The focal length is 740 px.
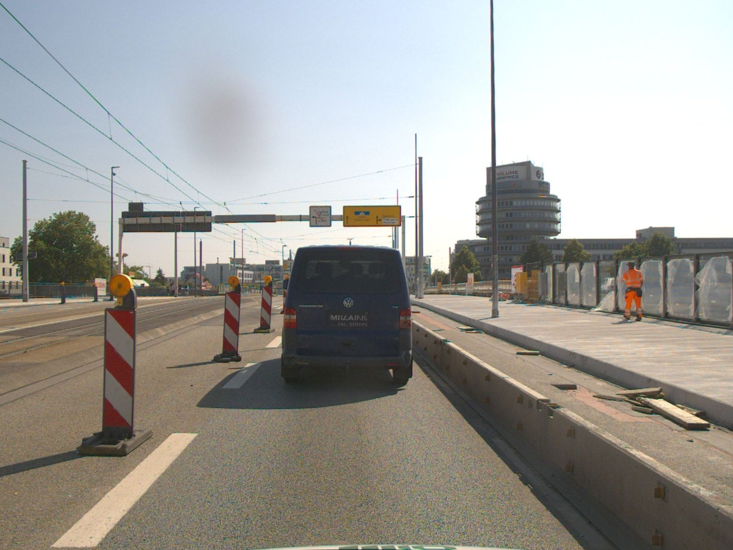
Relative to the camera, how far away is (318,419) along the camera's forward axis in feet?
26.0

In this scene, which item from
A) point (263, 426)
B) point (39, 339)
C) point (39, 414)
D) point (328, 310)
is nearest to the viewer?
point (263, 426)

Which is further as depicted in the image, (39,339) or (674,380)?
(39,339)

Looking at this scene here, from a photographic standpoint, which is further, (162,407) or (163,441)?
(162,407)

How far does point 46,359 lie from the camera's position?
38.5ft

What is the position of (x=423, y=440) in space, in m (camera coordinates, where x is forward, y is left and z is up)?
(7.14, -0.55, -1.52)

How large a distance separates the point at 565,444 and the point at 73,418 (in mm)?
5030

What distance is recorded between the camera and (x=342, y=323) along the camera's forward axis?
9.77 meters

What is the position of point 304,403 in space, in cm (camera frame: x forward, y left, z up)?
(898, 75, -148)

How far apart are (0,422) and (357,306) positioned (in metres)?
4.43

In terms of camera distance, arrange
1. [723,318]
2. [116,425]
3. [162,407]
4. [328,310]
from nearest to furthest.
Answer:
[116,425] < [162,407] < [328,310] < [723,318]

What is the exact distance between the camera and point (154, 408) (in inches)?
333

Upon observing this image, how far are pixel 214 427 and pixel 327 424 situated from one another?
1.15 m

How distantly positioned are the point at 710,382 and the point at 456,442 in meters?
4.90

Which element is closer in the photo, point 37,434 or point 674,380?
point 37,434

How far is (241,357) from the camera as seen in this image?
1342cm

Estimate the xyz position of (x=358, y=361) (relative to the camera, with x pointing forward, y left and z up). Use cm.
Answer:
(969, 10, -108)

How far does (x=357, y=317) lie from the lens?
9.86 meters

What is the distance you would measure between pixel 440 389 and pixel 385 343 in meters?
1.06

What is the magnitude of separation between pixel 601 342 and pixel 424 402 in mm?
7473

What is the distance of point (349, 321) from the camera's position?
32.6 feet

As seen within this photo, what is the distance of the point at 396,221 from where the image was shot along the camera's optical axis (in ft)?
243

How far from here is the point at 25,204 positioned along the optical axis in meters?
53.1
